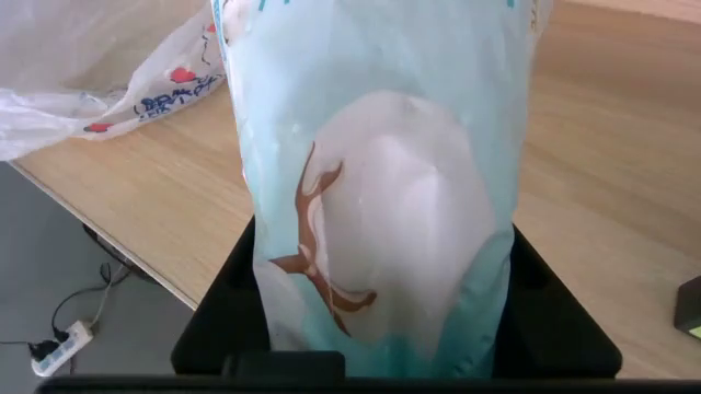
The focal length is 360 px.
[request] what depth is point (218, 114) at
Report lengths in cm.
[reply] I'd estimate 34.8 centimetres.
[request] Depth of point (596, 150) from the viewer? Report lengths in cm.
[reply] I'd say 28.0 centimetres.
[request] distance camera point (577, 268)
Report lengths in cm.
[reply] 23.3 centimetres, roughly.
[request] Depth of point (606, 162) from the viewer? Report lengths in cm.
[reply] That's 27.3 centimetres.
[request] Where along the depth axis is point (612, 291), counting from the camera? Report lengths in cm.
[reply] It's roughly 22.3 centimetres from the lens.
